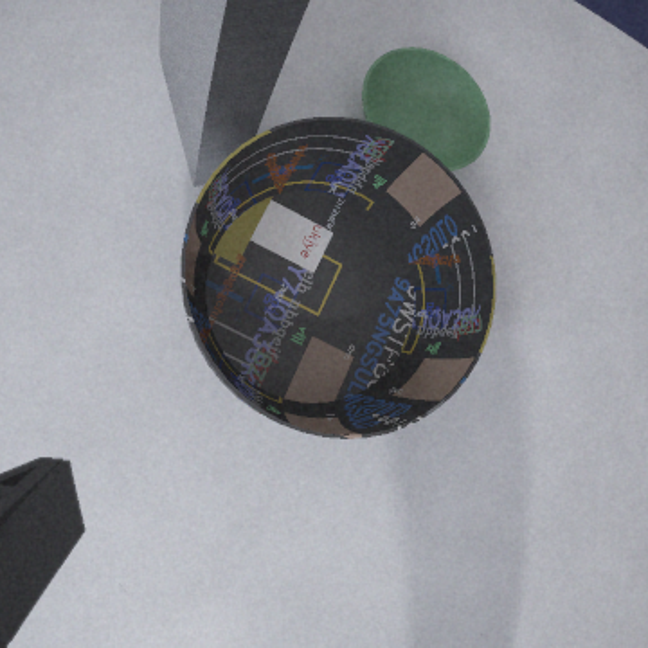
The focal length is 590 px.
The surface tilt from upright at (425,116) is 90°.
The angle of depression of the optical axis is 74°.
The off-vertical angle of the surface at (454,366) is 3°.
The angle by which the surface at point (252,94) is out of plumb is 0°.
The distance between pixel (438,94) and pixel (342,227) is 15.2 centimetres.
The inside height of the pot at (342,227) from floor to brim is 8.6 centimetres.
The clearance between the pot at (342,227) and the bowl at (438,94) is 2.4 centimetres.
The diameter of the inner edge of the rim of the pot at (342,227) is 19.0 centimetres.
